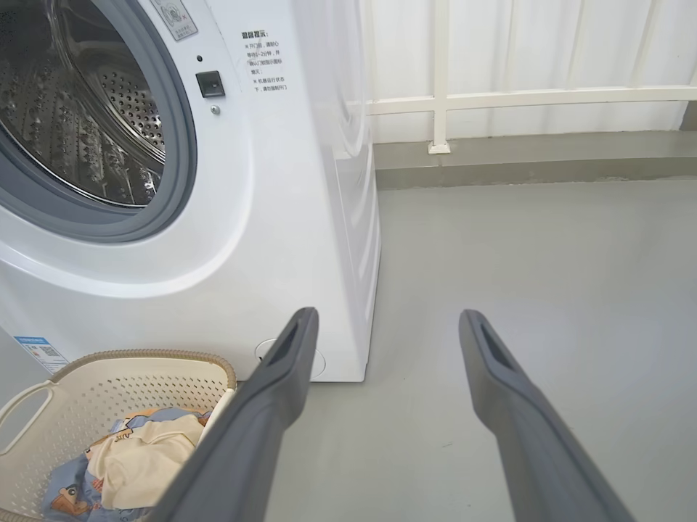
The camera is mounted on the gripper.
[request] Check which of the spot at (347, 355) and the spot at (42, 398) is farther from the camera.
[reply] spot at (42, 398)
[request] From the camera, how far is the spot at (30, 284) (cm)?
[reply] 50.2
[request] Which one is closer to the lens, the spot at (400, 166) or the spot at (568, 227), in this image?
[reply] spot at (568, 227)
[request] Say the depth of the white railing located at (567, 94). Answer in cm.
[reply] 95.6
[request] Estimate the real-world distance between the white railing located at (567, 94) and the spot at (347, 355). Answer in cm.
[reply] 97.4
